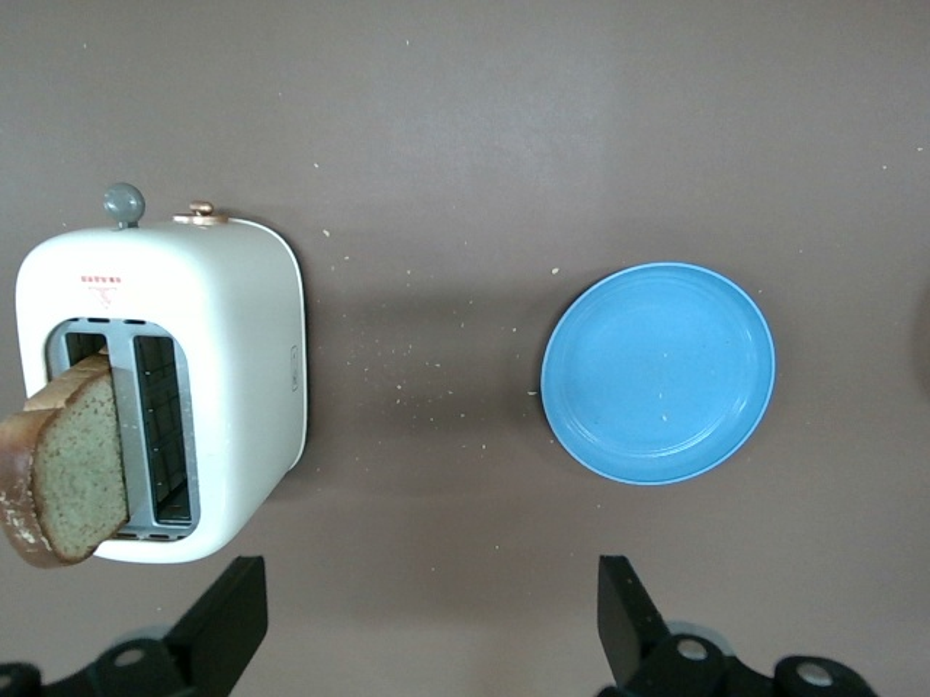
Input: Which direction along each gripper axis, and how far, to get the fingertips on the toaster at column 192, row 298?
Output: 6.1 inches left, 3.2 inches up, 6.9 inches forward
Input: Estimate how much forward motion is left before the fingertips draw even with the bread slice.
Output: 5.7 inches
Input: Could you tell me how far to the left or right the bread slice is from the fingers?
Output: 8.5 inches left
